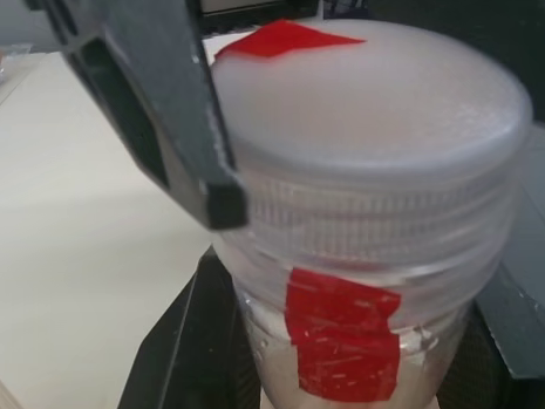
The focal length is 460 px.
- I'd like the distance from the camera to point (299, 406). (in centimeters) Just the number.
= 6.4
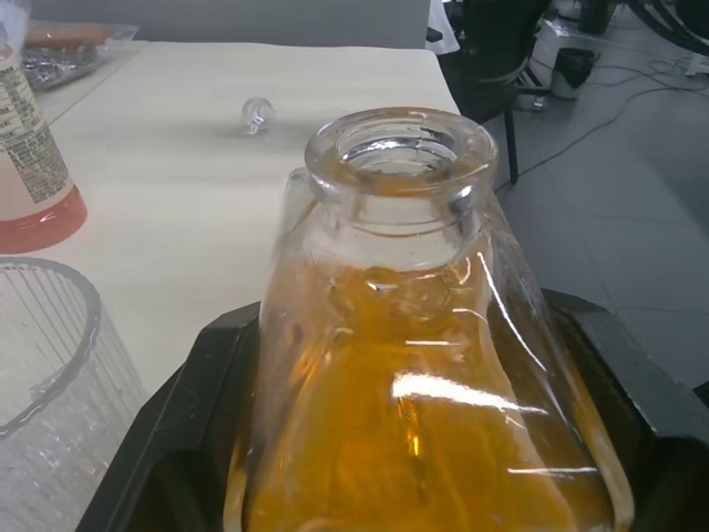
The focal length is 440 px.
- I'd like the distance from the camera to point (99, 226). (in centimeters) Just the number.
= 29.5
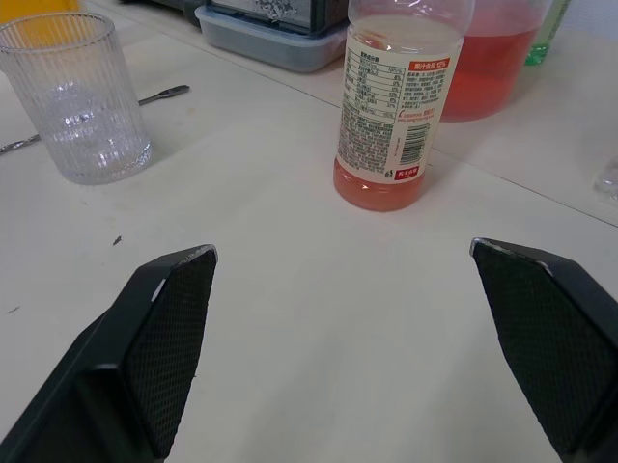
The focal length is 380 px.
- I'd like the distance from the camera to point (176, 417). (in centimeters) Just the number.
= 7.5
